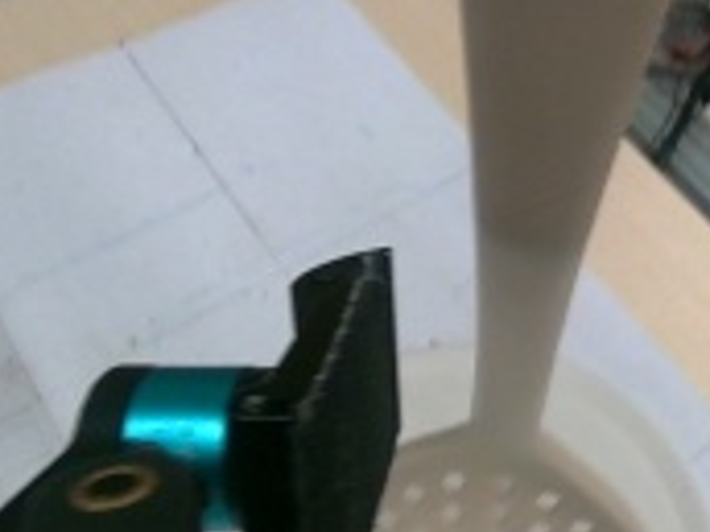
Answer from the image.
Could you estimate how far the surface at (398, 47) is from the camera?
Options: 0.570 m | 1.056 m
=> 0.570 m
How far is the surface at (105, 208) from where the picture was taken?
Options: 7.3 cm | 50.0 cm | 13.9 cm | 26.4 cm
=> 50.0 cm
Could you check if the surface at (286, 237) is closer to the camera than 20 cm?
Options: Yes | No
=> No
